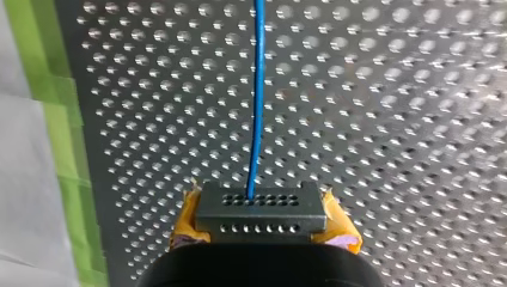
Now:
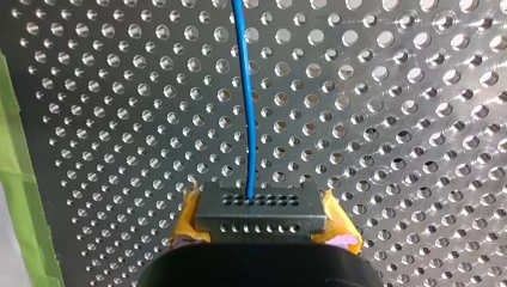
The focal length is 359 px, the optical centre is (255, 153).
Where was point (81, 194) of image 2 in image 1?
[131, 197]
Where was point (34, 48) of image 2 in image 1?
[99, 74]
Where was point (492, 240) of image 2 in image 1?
[486, 242]
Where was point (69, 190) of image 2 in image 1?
[120, 194]
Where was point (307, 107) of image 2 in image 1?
[329, 126]
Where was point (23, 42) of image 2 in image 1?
[90, 69]
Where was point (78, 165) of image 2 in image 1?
[129, 172]
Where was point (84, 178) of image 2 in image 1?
[133, 183]
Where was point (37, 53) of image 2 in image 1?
[102, 78]
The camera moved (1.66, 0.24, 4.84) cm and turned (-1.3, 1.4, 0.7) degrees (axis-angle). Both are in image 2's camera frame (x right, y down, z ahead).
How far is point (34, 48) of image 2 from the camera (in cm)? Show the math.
Match in image 1: (99, 74)
Lens distortion: small
With the camera's turn undone = (99, 74) rotated by (1.3, -1.4, -0.7) degrees = (87, 66)
Disparity in x = 87 − 34 = 53 px
Pixels from centre = 87 − 255 = -168 px
Depth = (focal length × move right − pixels from centre × move ahead) ÷ disparity = (359 × 1.66 − (-168) × 4.84) ÷ 53 = (595.94 − (-813.12)) ÷ 53 = 1409.06 ÷ 53 = 26.6 cm
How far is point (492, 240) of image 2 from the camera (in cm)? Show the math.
Match in image 1: (486, 242)
Lens distortion: small
With the camera's turn undone = (486, 242) rotated by (1.3, -1.4, -0.7) degrees = (474, 229)
Disparity in x = 474 − 492 = -18 px
Pixels from centre = 474 − 255 = 219 px
Depth = (focal length × move right − pixels from centre × move ahead) ÷ disparity = (359 × 1.66 − 219 × 4.84) ÷ (-18) = (595.94 − 1059.96) ÷ (-18) = -464.02 ÷ (-18) = 25.8 cm
